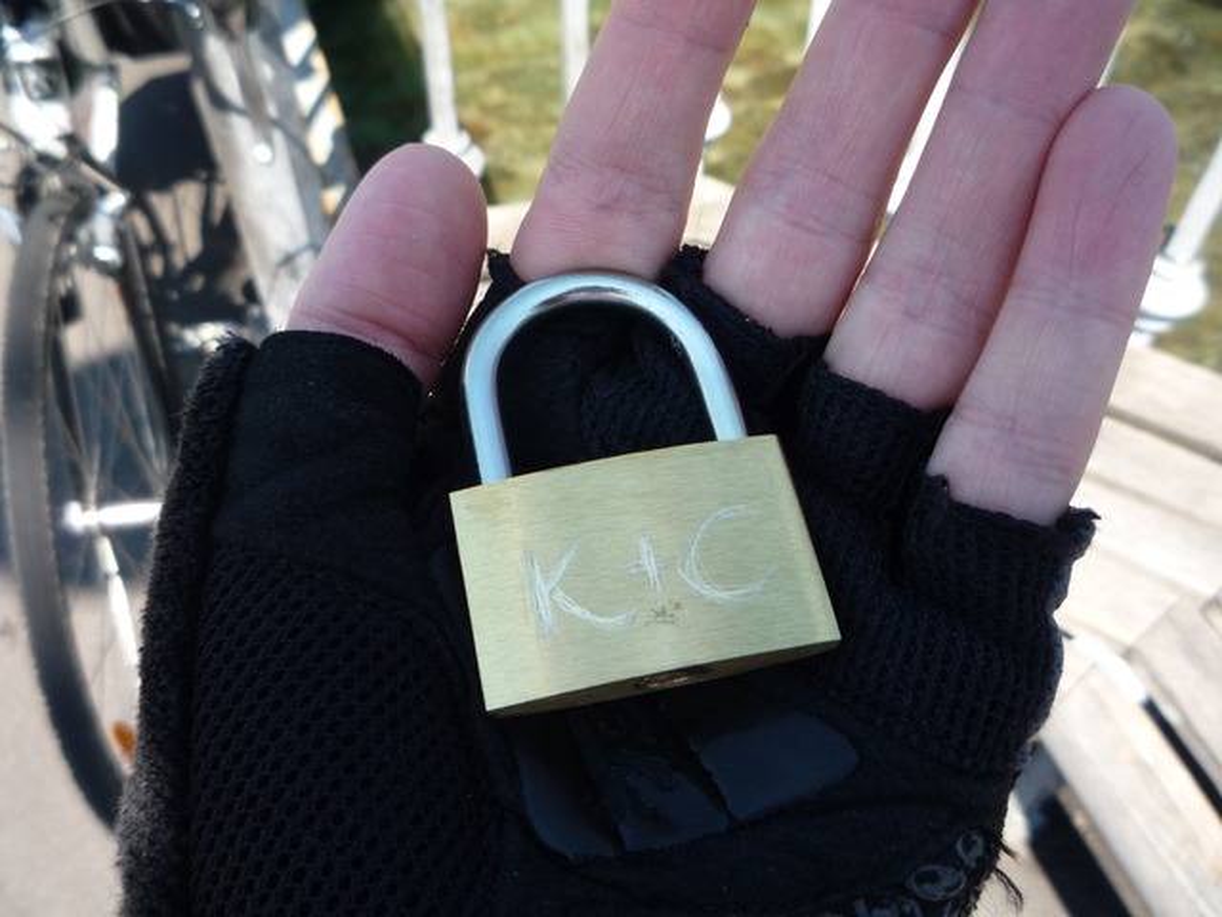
Is the brass padlock at <631, 537> out past 30 centimeters from the camera? Return a boolean. False
Tell me: the spot at pixel <62, 644> or the padlock keyhole at <673, 679>, which is nearer the camera? The padlock keyhole at <673, 679>
the spot at pixel <426, 715> vs the spot at pixel <562, 255>, which is further away The spot at pixel <562, 255>
More than 9 centimeters between the camera and the metal shackle at <585, 297>? Return a boolean. True
I'd like the distance from the camera to the spot at pixel <264, 394>. About 19.9 centimeters
